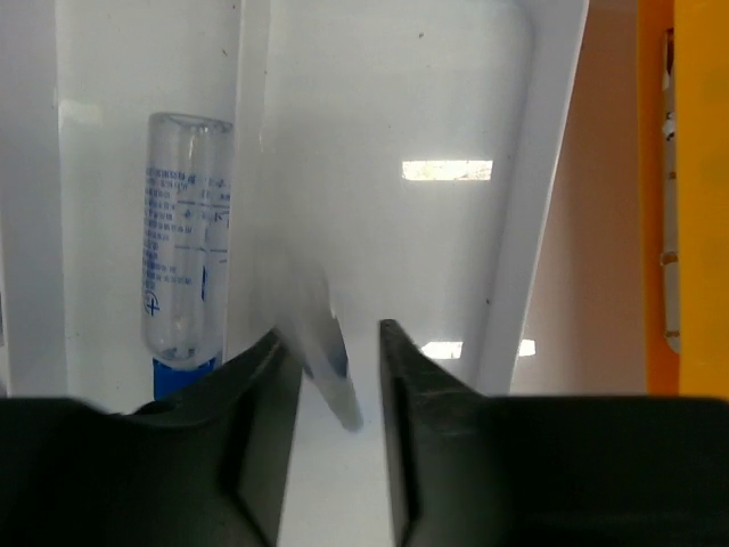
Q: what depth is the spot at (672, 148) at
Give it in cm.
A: 12.1 centimetres
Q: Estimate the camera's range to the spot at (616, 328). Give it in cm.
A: 18.7 centimetres
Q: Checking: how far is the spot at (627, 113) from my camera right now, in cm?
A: 16.9 centimetres
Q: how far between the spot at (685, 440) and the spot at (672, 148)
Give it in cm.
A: 11.9 centimetres
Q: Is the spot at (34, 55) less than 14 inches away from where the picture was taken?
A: Yes
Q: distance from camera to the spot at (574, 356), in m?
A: 0.191 metres
